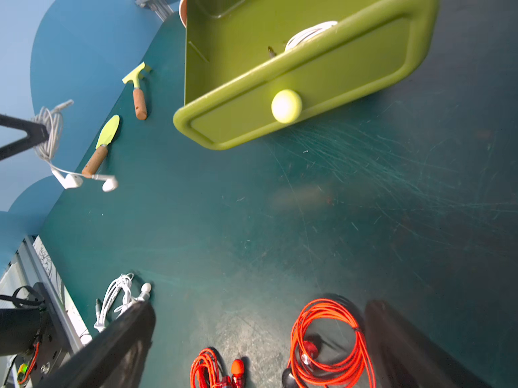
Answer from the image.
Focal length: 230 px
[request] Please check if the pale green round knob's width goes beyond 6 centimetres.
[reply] No
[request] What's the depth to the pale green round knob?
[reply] 17.4 centimetres
